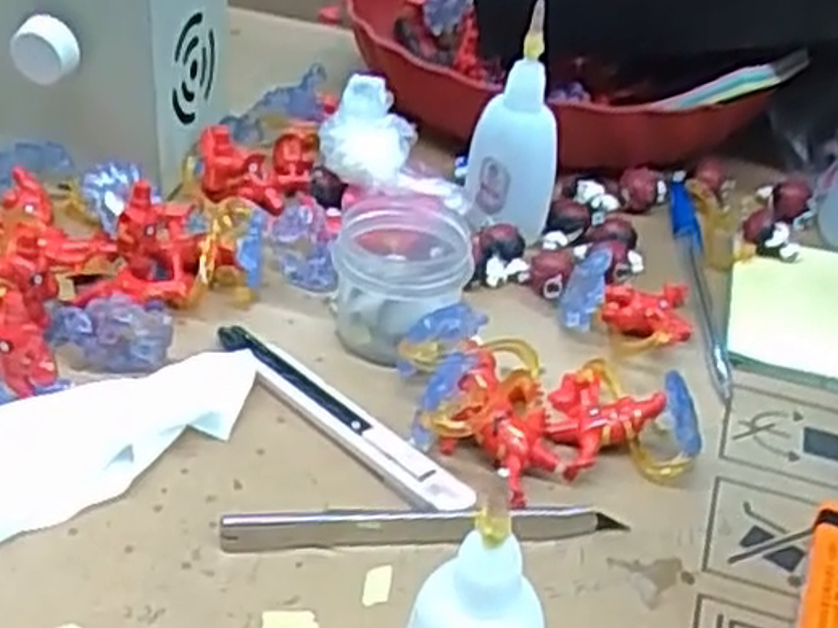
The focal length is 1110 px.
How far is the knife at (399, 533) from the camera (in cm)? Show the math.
Opposite edges: (219, 533), (617, 520)
True size across the line of sight: about 13.2 cm
Size in the image = sqrt((617 - 219)^2 + (533 - 520)^2) = 398 px
Distance = focal length * true size / size in the image = 1110 * 13.2 / 398 = 36.8 cm
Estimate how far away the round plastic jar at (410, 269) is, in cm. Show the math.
Opposite edges: (393, 193), (392, 366)
True size across the line of sight: about 6.9 cm
Size in the image = sqrt((393 - 392)^2 + (366 - 193)^2) = 173 px
Distance = focal length * true size / size in the image = 1110 * 6.9 / 173 = 44.3 cm
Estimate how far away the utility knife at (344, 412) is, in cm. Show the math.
Opposite edges: (217, 332), (461, 512)
True size across the line of sight: about 11.0 cm
Size in the image = sqrt((461 - 217)^2 + (512 - 332)^2) = 303 px
Distance = focal length * true size / size in the image = 1110 * 11.0 / 303 = 40.3 cm
